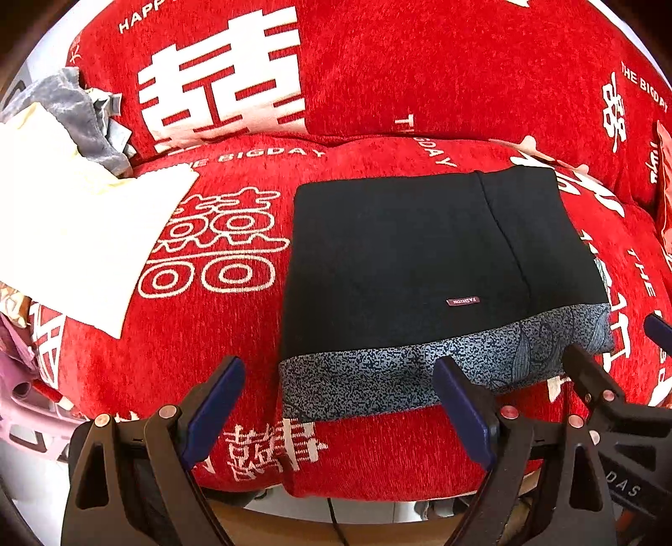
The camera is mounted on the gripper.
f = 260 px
Compare the depth of the pants at pixel (x=420, y=269) and point (x=463, y=398); which is closer to the camera?
point (x=463, y=398)
Which one is less deep in the scene, the red sofa at pixel (x=378, y=84) or point (x=254, y=350)?
point (x=254, y=350)
Point (x=234, y=177) vs point (x=283, y=351), which is nearer the lens?
point (x=283, y=351)
Need depth of point (x=534, y=220) from the camera. Report lengths in inches.
6.6
In three-dimensional space, how far apart are point (x=534, y=220) and the red sofa at pixel (x=378, y=84), in inches?
13.4
I'm trying to tell which is farther from the camera, point (x=211, y=413) or point (x=214, y=478).
point (x=214, y=478)
